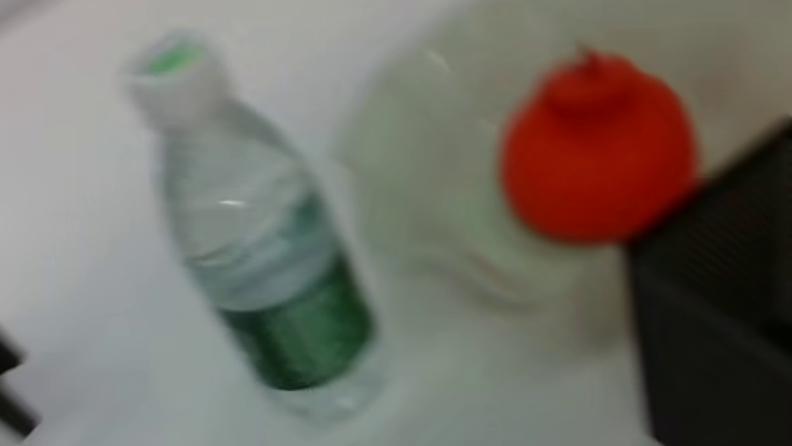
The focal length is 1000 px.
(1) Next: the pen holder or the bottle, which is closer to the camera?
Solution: the pen holder
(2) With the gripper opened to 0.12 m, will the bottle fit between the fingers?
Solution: yes
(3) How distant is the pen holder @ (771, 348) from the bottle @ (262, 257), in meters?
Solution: 0.179 m
